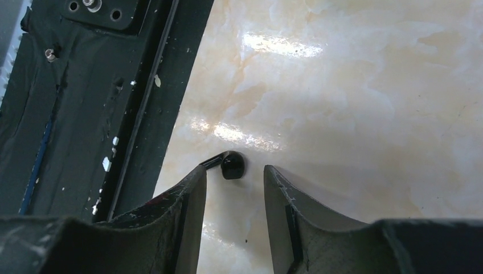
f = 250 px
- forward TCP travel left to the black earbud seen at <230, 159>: 1.0 centimeters
